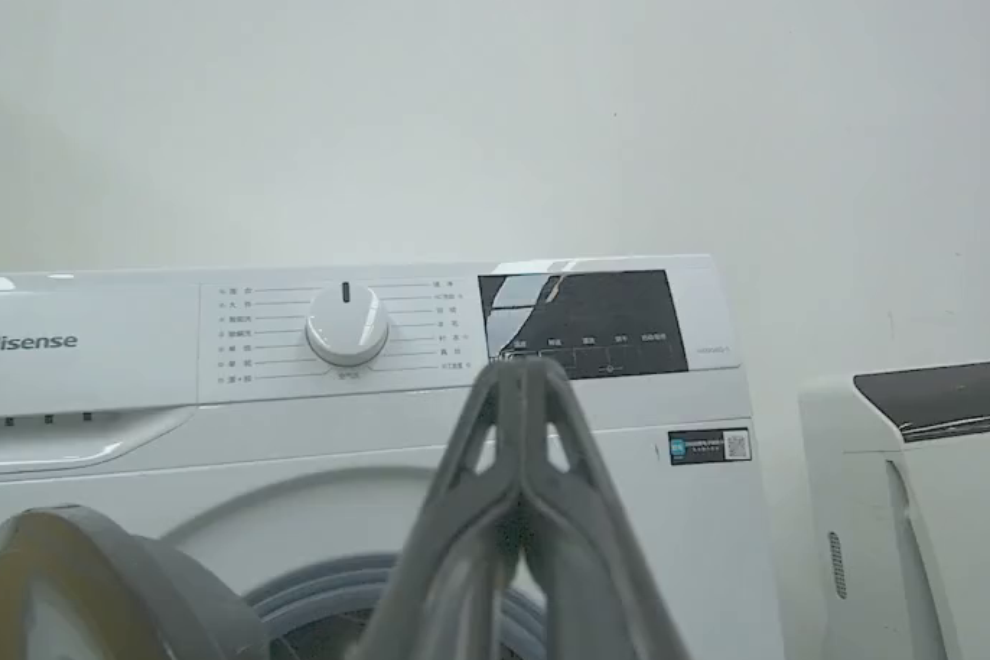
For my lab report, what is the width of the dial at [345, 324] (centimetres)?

5.4 centimetres

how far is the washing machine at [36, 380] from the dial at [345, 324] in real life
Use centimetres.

19.3 centimetres

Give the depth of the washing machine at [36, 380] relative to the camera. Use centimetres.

43.7 centimetres

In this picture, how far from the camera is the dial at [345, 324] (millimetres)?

472 millimetres

